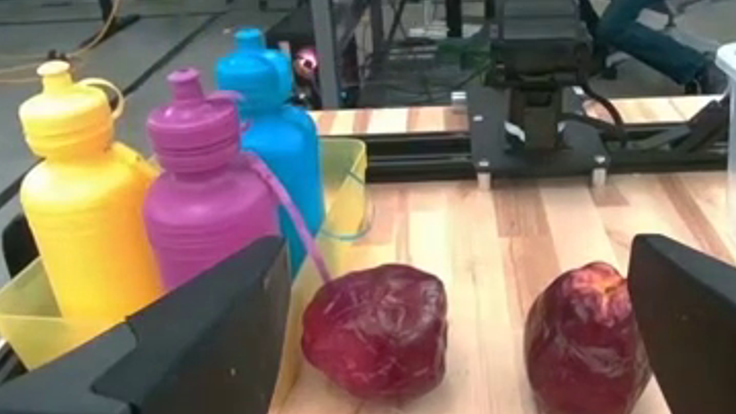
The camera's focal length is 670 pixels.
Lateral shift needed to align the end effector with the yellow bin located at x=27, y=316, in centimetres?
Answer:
left: 25.1
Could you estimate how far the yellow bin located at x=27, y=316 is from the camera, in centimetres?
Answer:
41.2
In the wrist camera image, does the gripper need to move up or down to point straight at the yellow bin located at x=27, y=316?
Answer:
down
